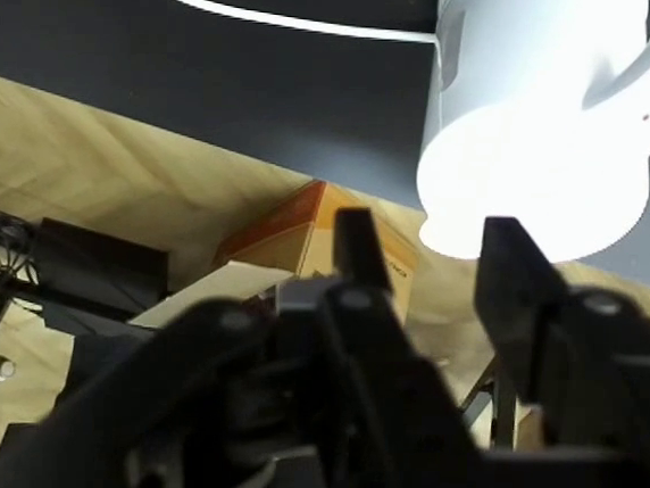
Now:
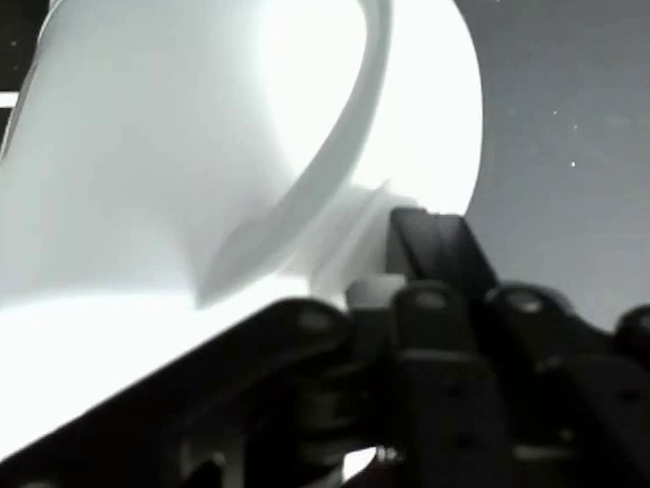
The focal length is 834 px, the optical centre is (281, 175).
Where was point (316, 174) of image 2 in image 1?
[645, 63]
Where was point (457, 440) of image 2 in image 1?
on the gripper
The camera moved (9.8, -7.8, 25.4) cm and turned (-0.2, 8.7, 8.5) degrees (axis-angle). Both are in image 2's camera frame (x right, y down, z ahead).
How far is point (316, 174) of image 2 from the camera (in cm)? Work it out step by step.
Match in image 1: (645, 63)
Lens distortion: small
With the camera's turn undone = (645, 63) rotated by (0.2, -8.7, -8.5) degrees = (484, 25)
Shift in x = 484 - 316 = 168 px
Pixels from centre = 484 - 281 = 203 px
Depth = (focal length * move right - pixels from centre * move ahead) / shift = (834 * 9.8 - 203 * 25.4) / 168 = (8173.2 - 5156.2) / 168 = 3017 / 168 = 18.0 cm
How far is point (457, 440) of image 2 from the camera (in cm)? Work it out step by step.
Match in image 1: it moves with the camera, so can't triangulate
Depth ~ 9.0 cm
